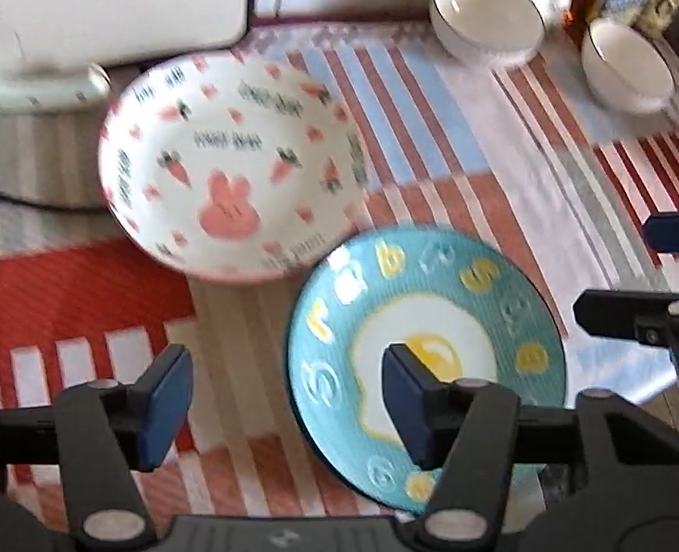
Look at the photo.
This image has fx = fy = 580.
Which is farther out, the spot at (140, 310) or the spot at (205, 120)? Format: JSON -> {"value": "spot at (205, 120)"}
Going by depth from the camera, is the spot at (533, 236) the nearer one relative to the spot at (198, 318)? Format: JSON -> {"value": false}
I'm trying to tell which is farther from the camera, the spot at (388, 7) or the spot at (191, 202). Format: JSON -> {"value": "spot at (388, 7)"}
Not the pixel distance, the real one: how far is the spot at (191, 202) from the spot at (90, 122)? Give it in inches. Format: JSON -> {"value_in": 4.4}
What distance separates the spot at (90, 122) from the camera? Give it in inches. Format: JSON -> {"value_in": 16.8}
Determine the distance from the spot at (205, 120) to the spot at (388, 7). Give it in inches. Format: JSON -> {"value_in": 10.0}
